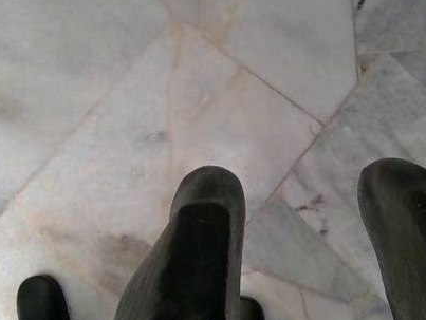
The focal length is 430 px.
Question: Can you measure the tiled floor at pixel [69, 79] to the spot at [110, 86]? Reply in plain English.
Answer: From the tiled floor at pixel [69, 79] to the spot at [110, 86] it is 6.9 cm.

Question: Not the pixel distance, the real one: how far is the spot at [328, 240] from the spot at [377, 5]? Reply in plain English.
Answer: A string stretched from the spot at [328, 240] to the spot at [377, 5] would measure 39.0 cm.

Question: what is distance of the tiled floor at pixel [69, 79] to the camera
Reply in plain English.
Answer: The camera sees the tiled floor at pixel [69, 79] at a depth of 71.7 cm.

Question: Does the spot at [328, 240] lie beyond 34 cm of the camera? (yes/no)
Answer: yes

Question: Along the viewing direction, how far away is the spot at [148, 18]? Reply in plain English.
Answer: The depth of the spot at [148, 18] is 72.1 cm.

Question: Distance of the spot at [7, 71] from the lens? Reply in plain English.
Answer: In camera coordinates, the spot at [7, 71] has a depth of 73.2 cm.

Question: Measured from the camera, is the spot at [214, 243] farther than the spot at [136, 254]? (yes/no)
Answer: no

